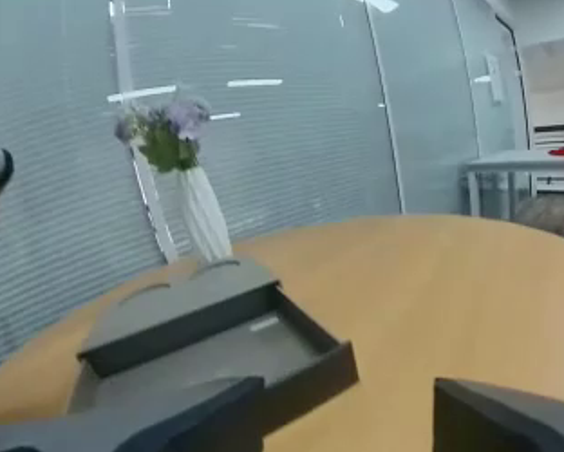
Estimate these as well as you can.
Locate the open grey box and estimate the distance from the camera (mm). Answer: (223, 329), 295 millimetres
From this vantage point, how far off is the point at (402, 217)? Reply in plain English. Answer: The depth is 638 millimetres.
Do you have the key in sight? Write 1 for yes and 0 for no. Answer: 0
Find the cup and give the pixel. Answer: I can't spot any cup.
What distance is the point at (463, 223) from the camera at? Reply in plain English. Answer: Estimated at 470 millimetres.
